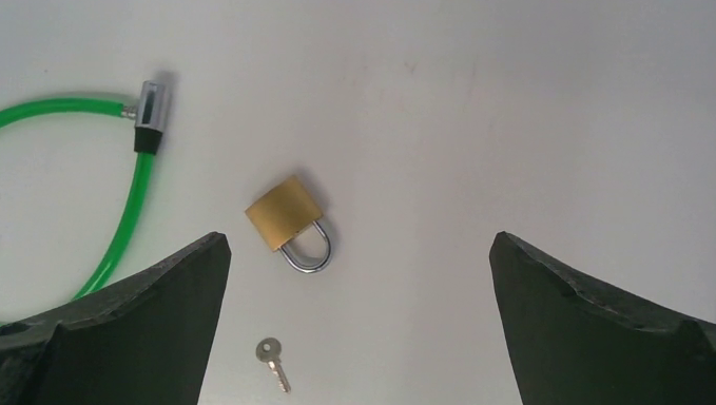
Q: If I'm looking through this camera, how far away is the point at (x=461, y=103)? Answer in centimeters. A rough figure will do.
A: Maybe 36 centimeters.
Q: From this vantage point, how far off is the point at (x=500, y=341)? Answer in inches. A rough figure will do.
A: I'd say 13 inches.
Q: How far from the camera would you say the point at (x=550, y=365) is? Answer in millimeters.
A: The camera is 103 millimeters from the point at (x=550, y=365).
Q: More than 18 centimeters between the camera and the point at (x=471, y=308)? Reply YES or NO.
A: YES
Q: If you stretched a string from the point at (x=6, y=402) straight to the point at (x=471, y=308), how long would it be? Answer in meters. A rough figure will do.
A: 0.32 meters or so.
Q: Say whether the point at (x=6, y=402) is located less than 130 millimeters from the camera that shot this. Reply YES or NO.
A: YES
